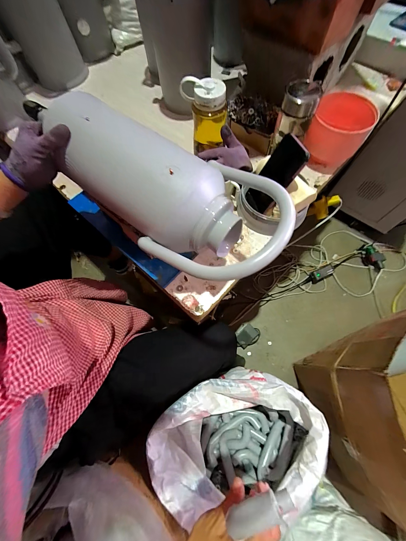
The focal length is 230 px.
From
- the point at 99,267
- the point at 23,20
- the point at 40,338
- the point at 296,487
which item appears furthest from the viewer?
the point at 99,267

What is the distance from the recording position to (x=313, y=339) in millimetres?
1101

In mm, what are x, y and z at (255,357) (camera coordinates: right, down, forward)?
(248, 409, 1066)

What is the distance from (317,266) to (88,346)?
114.0 cm

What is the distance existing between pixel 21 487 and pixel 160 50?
3.952ft

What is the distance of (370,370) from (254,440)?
41.6 centimetres

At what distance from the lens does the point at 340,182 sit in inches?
43.49

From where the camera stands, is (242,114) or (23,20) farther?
(23,20)

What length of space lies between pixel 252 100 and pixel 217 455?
1037mm

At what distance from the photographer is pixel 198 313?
47.6 cm

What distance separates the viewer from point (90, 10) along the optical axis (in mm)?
743

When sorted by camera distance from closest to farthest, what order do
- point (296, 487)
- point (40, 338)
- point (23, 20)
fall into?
point (40, 338) < point (296, 487) < point (23, 20)

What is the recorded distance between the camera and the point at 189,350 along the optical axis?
564 mm

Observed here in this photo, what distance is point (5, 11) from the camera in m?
0.640

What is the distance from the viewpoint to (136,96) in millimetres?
756

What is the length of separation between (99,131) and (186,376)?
0.555 meters

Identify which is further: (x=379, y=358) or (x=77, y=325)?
(x=379, y=358)

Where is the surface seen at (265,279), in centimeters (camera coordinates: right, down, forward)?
(32.4, 4.5, 117.8)

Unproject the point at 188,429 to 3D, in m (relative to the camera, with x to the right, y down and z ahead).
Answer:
(-0.040, 0.442, 0.627)

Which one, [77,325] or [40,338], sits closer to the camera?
[40,338]

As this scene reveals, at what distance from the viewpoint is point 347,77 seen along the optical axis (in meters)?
0.759

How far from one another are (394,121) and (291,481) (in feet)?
3.783

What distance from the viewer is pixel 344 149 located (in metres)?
0.545
